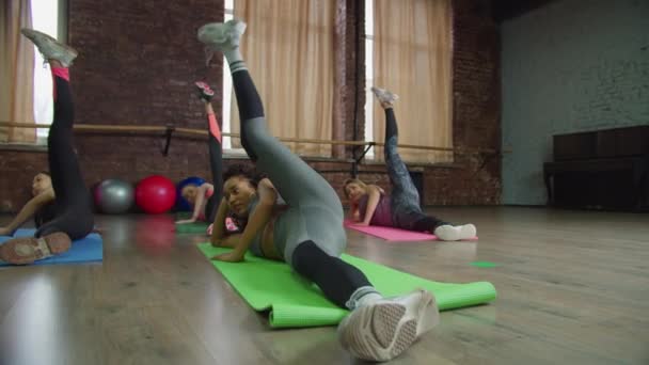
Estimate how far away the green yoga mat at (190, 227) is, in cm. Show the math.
Endpoints: (175, 222), (209, 224)
Actual size ~ 23.3 cm
Size in the image = sqrt((209 - 175)**2 + (224 - 222)**2) = 34 px
Focal length ~ 440 px
Depth = focal length * actual size / size in the image = 440 * 23.3 / 34 = 301.5 cm
